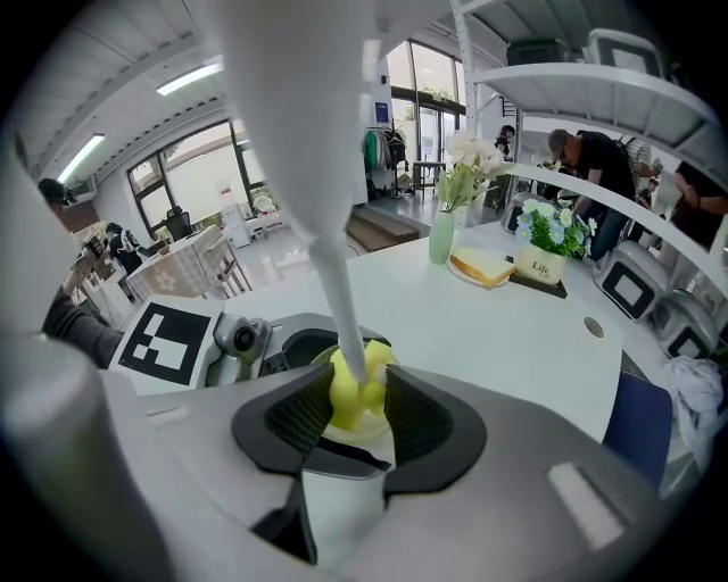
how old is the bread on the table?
i can't tell from a photo how old the bread is.
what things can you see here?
there's a white table with flowers, a slice of bread, a yellow object between the gripper's jaws and a black and white marker, plus shelves, clothes on a rack and some people in the background.
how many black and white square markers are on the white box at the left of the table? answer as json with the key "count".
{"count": 1}
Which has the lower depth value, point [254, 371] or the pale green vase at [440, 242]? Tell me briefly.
Point [254, 371], by the look of it.
